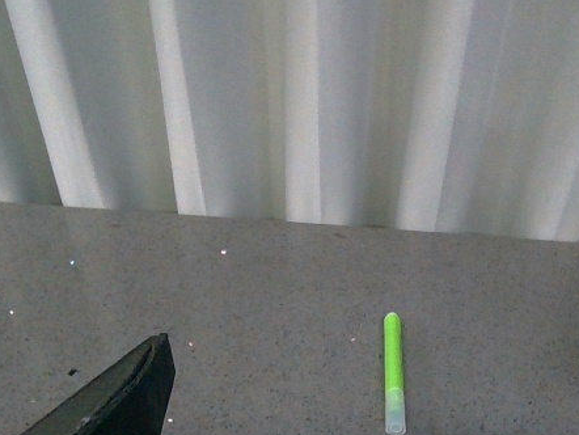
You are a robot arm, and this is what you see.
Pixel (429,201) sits 25.0 inches from the camera.
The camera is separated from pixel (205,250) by 24.6 inches.
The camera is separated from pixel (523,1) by 21.2 inches.
